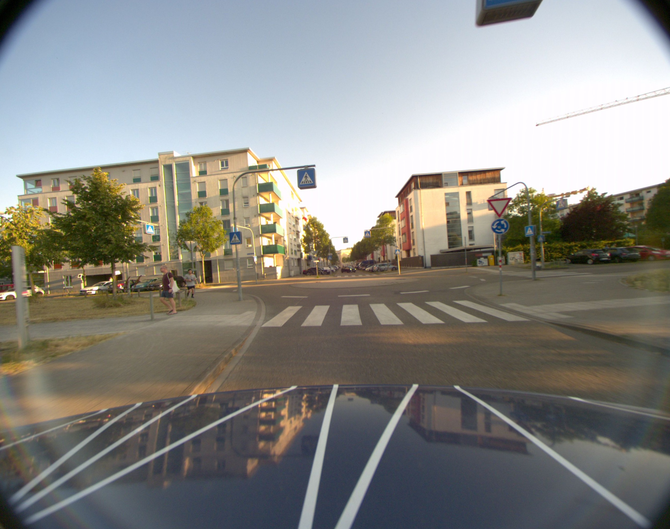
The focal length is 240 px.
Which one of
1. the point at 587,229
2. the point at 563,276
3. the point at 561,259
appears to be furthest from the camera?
the point at 587,229

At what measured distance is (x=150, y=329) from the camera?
22.1 ft

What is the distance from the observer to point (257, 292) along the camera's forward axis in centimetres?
1619

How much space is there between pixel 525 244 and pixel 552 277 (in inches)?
818

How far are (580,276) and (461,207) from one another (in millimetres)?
23696

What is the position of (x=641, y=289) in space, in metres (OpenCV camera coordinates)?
(10.75, 0.80, 8.28)

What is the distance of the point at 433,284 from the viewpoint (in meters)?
15.5

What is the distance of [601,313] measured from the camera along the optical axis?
6.13 metres

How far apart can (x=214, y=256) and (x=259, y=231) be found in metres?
7.35

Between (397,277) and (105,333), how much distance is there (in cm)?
2264

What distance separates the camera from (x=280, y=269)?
110ft

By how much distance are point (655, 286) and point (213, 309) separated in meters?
17.2

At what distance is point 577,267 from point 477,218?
1669 cm

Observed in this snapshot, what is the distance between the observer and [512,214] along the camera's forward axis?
80.1 feet

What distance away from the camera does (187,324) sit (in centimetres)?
728

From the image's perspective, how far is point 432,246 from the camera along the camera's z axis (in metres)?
37.1

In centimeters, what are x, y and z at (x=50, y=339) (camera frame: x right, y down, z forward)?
(-787, 200, 648)

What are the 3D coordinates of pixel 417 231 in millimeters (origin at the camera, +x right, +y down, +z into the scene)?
(12732, -5635, 37135)

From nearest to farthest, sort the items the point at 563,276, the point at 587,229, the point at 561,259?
1. the point at 563,276
2. the point at 561,259
3. the point at 587,229

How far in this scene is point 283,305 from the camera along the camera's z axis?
991cm

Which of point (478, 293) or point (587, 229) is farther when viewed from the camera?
point (587, 229)

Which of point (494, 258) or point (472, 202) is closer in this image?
point (494, 258)

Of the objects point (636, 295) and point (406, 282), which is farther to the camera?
point (406, 282)
